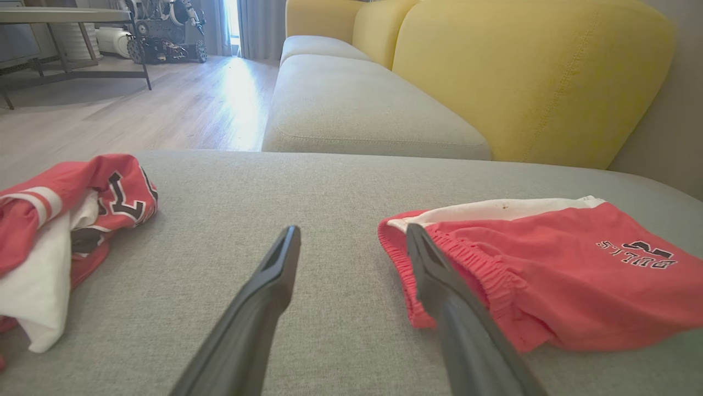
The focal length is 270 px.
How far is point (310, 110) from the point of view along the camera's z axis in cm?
64.1

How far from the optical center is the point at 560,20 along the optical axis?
54.9 centimetres

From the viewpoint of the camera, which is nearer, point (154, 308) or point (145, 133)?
point (154, 308)

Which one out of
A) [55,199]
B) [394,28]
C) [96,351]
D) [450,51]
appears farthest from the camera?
[394,28]

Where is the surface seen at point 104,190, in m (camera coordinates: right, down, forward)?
(-0.210, -0.016, 0.219)

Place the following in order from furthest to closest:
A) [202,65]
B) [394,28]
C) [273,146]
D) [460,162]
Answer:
[202,65] → [394,28] → [273,146] → [460,162]

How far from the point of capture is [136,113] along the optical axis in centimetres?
143.7

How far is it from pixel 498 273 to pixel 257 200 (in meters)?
0.236

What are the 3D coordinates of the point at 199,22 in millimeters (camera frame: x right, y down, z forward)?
(-1542, -1891, 2622)

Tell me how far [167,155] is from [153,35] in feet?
10.154

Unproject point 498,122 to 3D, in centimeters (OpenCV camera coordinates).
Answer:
(39.0, -23.2, 70.6)

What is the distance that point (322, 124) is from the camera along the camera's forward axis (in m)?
0.597

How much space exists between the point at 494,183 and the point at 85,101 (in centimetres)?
218.9

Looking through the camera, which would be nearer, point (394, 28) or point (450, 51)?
point (450, 51)

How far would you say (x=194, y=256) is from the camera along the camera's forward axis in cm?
22.0

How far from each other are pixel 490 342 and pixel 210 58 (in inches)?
146.05

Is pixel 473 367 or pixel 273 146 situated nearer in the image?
pixel 473 367

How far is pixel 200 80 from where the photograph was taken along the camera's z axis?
2168 mm

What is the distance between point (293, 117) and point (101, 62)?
3.002 m

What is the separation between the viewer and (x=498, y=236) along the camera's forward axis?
0.221 m

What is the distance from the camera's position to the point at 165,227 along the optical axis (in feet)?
0.800

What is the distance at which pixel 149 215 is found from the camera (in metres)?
0.241

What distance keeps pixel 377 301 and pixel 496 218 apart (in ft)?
0.493
